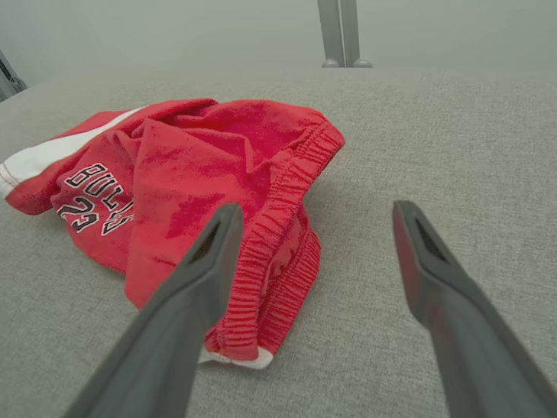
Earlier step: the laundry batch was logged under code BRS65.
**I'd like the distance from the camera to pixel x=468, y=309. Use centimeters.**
7.3 centimetres

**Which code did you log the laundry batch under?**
BRS65

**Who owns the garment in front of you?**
Can't tell from the photo.

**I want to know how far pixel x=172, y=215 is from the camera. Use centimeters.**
21.0 centimetres

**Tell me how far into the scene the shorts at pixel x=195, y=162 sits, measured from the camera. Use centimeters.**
22.1 centimetres

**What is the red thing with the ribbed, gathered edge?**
A piece of clothing, likely shorts.

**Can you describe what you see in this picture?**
A crumpled red garment with white trim and lettering lies on a grey surface, with two dark gripper fingers in the foreground.

